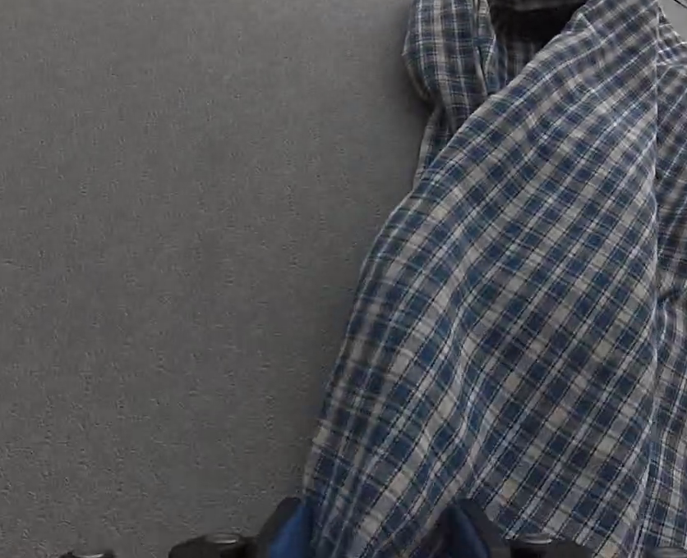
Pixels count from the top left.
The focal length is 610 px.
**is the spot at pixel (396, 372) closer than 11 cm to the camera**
nope

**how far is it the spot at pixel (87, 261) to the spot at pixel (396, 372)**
10.6 cm

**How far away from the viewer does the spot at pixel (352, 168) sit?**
23.3 cm

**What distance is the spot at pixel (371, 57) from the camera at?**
27.9 cm

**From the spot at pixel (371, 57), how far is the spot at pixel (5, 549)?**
24.8 cm

